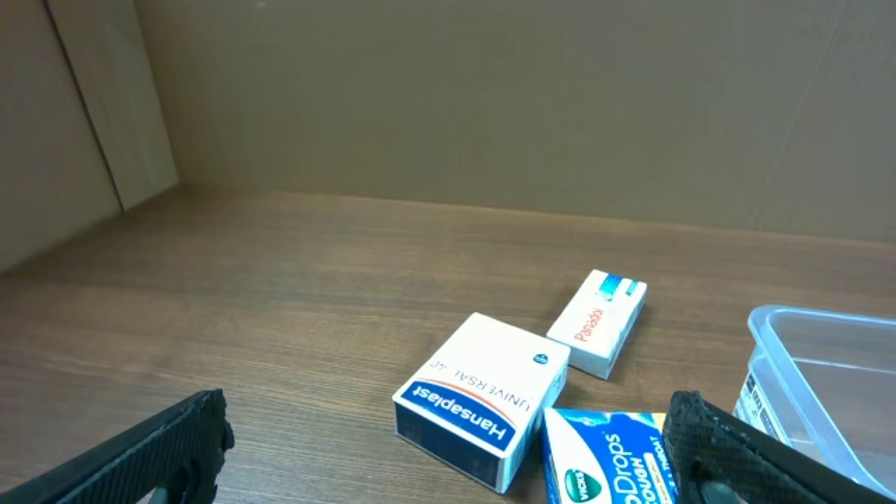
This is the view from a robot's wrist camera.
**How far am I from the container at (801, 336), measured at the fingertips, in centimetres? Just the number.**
26.5

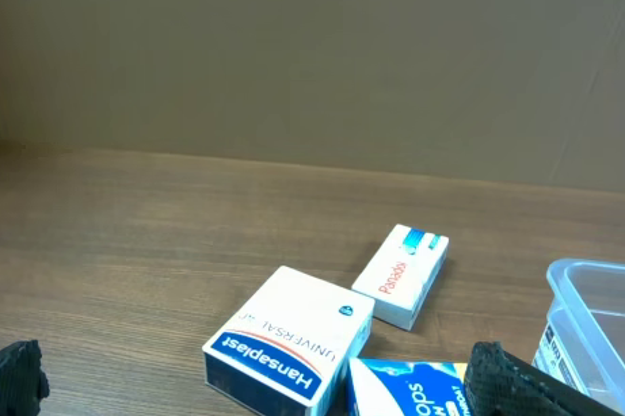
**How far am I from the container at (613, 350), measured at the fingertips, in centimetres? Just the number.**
18.9

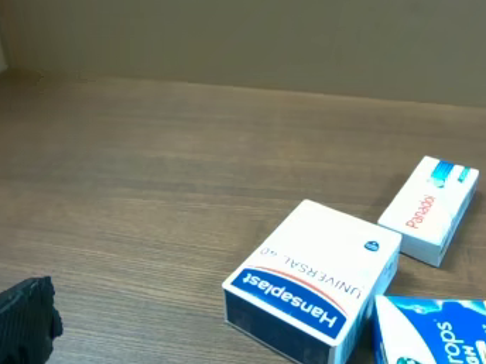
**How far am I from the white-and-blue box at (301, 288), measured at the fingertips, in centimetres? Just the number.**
19.1

